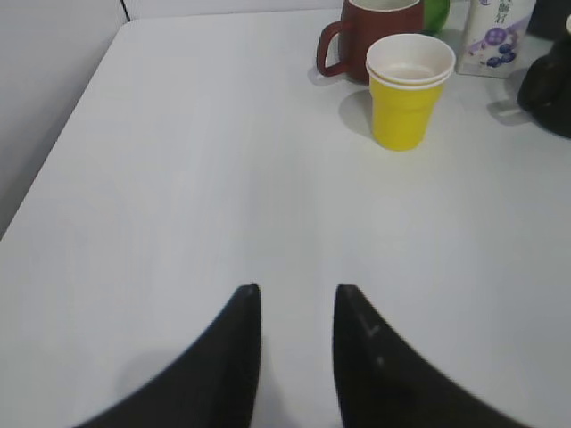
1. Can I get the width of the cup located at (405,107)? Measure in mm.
~62 mm.
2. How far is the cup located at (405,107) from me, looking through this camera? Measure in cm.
~36.7 cm.
